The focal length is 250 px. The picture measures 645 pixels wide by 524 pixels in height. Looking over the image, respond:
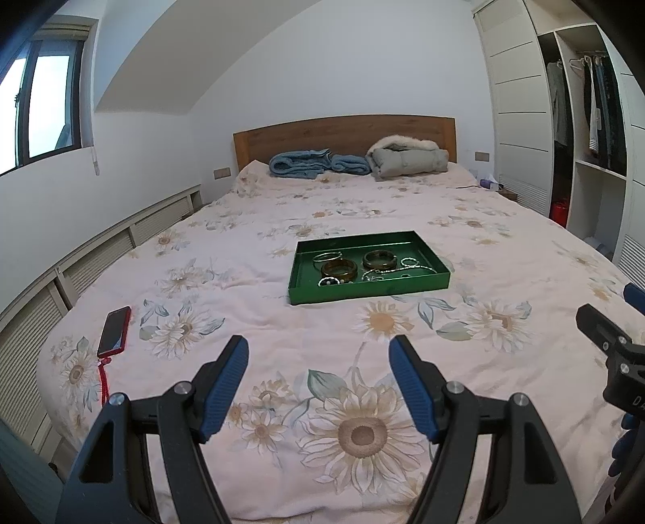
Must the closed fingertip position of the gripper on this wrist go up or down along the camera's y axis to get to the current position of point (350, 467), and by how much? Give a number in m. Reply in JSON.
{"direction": "down", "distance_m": 0.157}

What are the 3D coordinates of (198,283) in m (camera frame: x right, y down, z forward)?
(-0.297, 0.028, 0.553)

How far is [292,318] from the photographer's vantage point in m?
0.408

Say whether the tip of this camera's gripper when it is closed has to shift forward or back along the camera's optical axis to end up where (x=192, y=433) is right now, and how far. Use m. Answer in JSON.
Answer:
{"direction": "back", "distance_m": 0.073}

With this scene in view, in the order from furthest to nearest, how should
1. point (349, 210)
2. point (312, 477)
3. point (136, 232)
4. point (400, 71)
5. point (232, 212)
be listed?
point (400, 71), point (136, 232), point (232, 212), point (349, 210), point (312, 477)

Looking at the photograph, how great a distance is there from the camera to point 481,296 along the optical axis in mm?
385

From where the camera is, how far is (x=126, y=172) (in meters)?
1.127

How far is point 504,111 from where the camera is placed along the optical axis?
1.351 meters

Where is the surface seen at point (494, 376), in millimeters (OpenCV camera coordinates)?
(224, 135, 241)

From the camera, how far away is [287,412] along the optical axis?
0.255 meters

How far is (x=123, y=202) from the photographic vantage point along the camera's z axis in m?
1.146

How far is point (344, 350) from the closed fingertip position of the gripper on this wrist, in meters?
0.217

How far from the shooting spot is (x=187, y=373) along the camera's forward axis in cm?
31.7

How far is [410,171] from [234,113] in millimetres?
1519

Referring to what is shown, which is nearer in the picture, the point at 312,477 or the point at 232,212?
the point at 312,477

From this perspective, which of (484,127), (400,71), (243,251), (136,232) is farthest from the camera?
(484,127)

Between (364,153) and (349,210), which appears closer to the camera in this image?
(349,210)

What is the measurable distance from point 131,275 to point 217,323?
0.436 meters

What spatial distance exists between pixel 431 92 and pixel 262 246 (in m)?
1.956

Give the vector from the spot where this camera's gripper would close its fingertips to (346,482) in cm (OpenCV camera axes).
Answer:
(2.5, 16.7, 4.3)

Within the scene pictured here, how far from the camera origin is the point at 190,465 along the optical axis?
0.043 m

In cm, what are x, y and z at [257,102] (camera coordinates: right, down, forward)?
(-52.2, -141.1, 166.6)

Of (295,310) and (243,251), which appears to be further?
(243,251)

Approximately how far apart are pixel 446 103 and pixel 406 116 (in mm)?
432

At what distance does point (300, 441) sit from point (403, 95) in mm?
2204

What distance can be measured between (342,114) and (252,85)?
0.808m

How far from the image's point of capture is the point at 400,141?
1.449m
